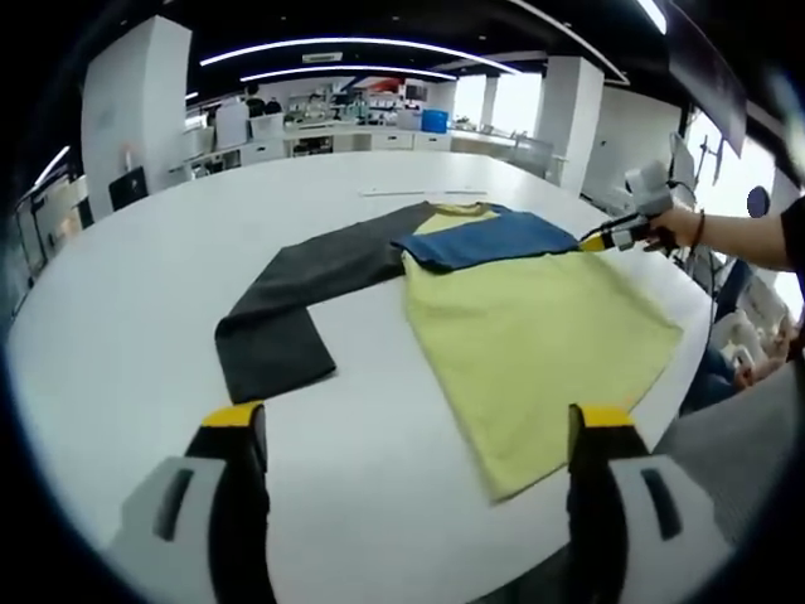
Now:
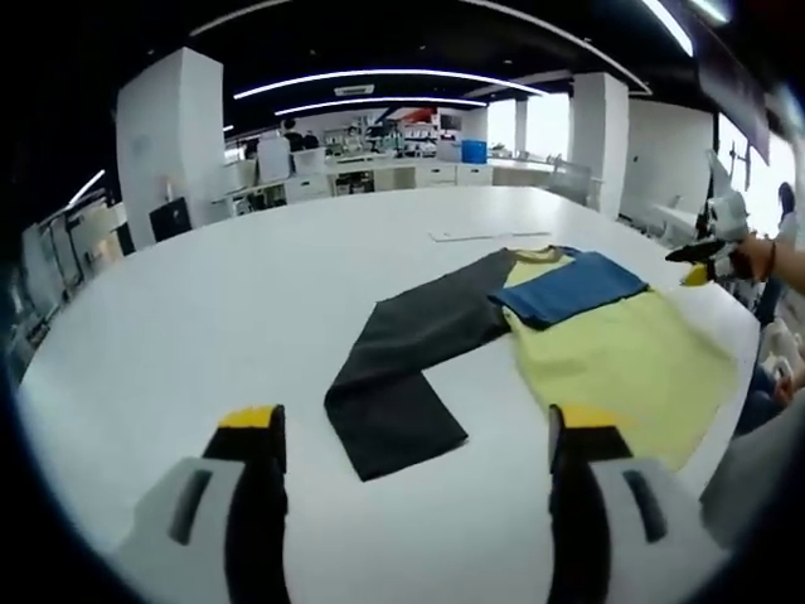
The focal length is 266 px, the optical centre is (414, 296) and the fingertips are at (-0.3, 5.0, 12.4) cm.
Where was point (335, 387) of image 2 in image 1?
[225, 319]
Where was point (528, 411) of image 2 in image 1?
[405, 349]
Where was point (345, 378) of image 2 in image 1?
[236, 312]
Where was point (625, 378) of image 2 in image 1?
[533, 329]
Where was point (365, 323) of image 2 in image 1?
[267, 265]
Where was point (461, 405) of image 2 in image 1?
[338, 340]
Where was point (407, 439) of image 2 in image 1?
[280, 368]
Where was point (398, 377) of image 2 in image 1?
[284, 312]
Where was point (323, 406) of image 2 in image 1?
[214, 338]
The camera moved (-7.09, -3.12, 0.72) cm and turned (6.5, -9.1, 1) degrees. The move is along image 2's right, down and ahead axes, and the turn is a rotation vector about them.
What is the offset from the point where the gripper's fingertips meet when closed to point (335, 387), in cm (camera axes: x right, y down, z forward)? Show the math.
Same point in image 1: (225, 319)
Lens distortion: too large to triangulate
Estimated depth ≈ 21.9 cm
Right of the camera ≈ -7.1 cm
Down from the camera ≈ 8.1 cm
From the fingertips = (right, down, depth) - fingertips = (-7.1, 8.1, 21.9) - (-0.3, 5.0, 12.4) = (-6.8, 3.1, 9.5) cm
Would closing now pinch that exact spot? no
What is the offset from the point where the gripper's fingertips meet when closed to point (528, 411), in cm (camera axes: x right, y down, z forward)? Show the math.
Same point in image 1: (405, 349)
Lens distortion: too large to triangulate
Estimated depth ≈ 19.9 cm
Right of the camera ≈ 9.8 cm
Down from the camera ≈ 9.9 cm
From the fingertips = (right, down, depth) - fingertips = (9.8, 9.9, 19.9) - (-0.3, 5.0, 12.4) = (10.1, 4.9, 7.5) cm
Would closing now pinch that exact spot? no
